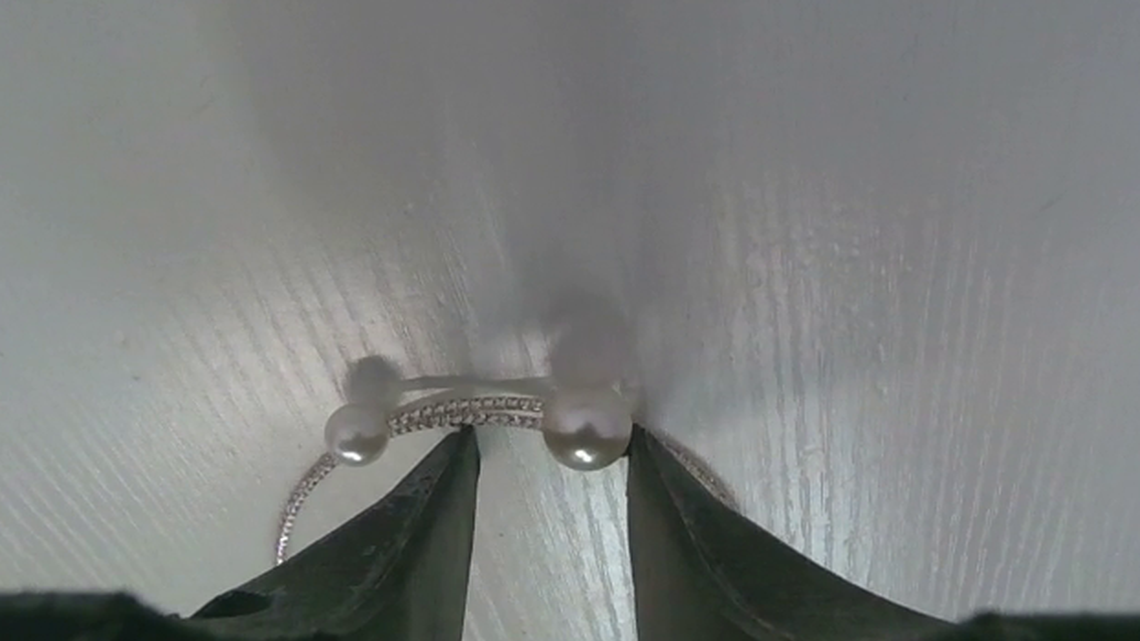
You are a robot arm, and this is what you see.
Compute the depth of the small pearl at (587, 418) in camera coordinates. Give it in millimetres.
145 mm.
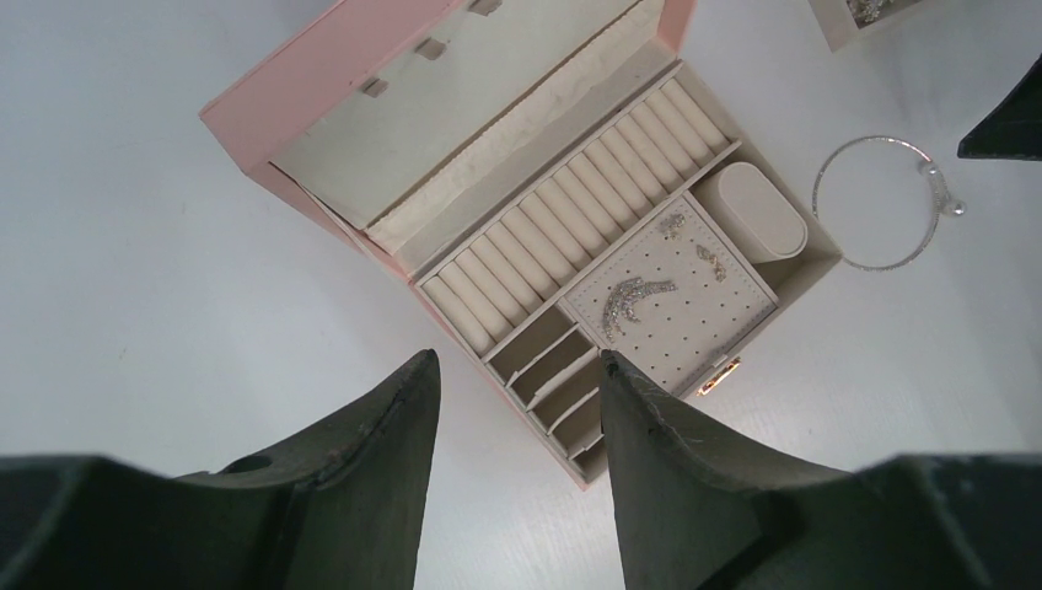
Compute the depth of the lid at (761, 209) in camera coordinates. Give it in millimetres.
334 mm.
